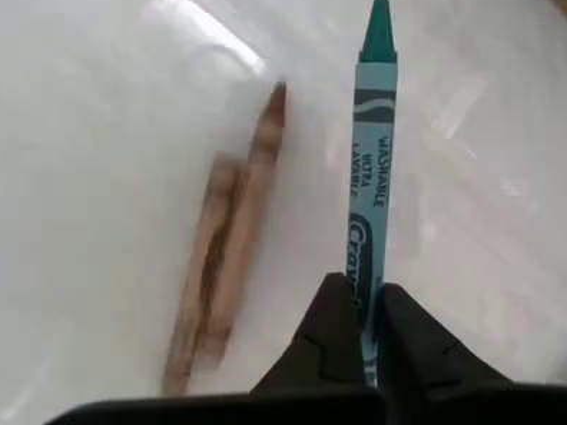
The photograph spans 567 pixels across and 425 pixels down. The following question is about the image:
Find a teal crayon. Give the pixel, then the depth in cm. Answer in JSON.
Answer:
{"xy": [368, 168], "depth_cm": 10.2}

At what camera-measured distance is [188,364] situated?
0.496ft

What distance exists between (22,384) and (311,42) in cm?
14.3

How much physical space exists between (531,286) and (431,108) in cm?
7.3

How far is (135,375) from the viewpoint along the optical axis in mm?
156

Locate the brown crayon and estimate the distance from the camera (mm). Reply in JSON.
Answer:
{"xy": [234, 239], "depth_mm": 142}

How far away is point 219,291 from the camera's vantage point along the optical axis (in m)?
0.145

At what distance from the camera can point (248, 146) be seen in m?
0.144

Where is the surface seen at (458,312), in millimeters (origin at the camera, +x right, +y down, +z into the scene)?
(61, 35, 154)

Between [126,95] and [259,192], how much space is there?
0.048m

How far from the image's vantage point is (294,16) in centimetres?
13.8

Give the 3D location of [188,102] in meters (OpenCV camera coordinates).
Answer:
(-0.028, -0.033, 0.142)

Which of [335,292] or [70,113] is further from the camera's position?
[70,113]

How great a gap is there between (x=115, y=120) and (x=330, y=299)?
0.090m

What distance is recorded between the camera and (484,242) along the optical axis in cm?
14.9

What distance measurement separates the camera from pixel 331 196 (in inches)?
5.79

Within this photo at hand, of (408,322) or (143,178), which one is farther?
(143,178)

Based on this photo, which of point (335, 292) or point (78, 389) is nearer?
point (335, 292)

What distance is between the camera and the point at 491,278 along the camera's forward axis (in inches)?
5.99
